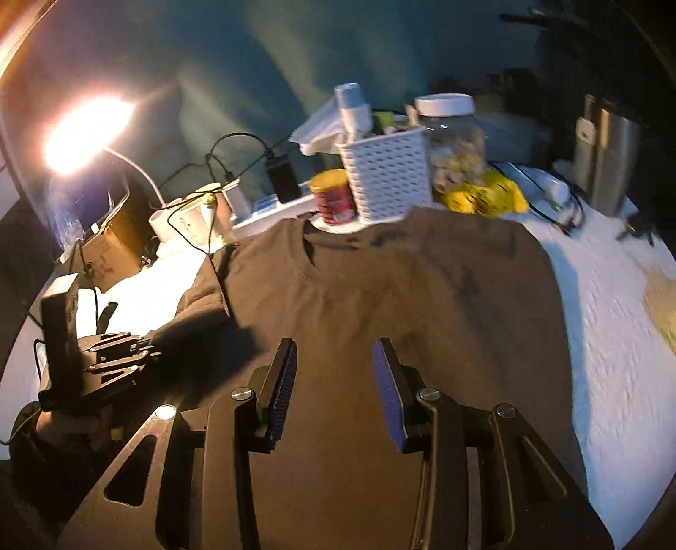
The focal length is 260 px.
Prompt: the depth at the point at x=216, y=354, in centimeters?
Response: Estimated at 24.6 centimeters.

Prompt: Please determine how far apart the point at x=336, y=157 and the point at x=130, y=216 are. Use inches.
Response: I get 17.8 inches.

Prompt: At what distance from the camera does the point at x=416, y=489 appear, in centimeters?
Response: Somewhere near 11.8 centimeters.

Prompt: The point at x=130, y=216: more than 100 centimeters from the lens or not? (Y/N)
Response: N

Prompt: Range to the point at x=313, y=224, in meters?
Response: The camera is 0.373 meters from the point at x=313, y=224.

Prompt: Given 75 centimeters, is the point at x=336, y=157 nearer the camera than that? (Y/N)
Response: Y

